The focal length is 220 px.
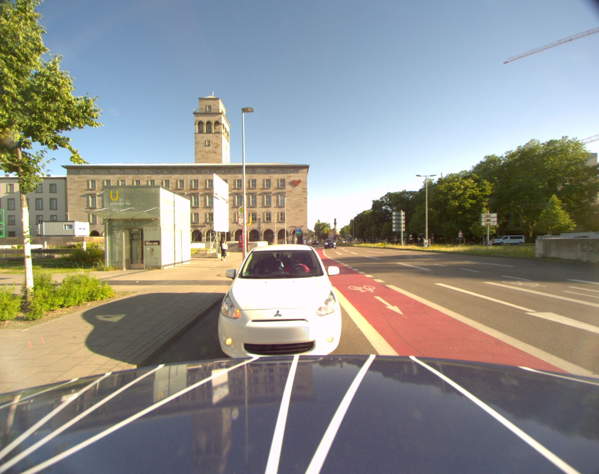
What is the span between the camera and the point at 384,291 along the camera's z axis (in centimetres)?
704

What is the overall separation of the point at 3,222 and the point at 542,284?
262 ft

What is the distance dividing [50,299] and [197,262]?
11335 mm

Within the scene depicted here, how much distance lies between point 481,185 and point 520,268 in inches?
2132

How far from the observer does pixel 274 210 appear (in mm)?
56066

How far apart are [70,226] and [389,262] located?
62602 millimetres

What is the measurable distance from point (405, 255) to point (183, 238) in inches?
673

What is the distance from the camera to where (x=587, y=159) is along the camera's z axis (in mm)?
62343

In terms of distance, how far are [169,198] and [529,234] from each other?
277 ft

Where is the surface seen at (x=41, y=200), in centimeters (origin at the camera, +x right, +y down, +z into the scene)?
(-6718, -942, 5789)

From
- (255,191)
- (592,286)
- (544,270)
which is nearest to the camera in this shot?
(592,286)

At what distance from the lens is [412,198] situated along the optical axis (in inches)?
2851

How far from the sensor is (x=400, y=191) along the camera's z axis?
75049 mm

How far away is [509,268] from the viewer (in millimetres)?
10648

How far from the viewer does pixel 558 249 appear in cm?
1160

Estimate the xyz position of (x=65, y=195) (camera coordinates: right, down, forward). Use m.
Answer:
(-60.94, -10.73, 57.93)

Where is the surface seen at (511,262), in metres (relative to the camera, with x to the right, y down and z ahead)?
(11.75, 1.44, 12.60)

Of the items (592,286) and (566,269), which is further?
(566,269)

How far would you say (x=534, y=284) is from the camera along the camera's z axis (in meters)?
7.36

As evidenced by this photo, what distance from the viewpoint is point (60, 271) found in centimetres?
1116

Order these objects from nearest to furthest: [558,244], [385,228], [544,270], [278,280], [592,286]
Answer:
1. [278,280]
2. [592,286]
3. [544,270]
4. [558,244]
5. [385,228]

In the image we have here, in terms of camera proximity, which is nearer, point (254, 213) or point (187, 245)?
point (187, 245)

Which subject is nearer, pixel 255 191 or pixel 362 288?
pixel 362 288
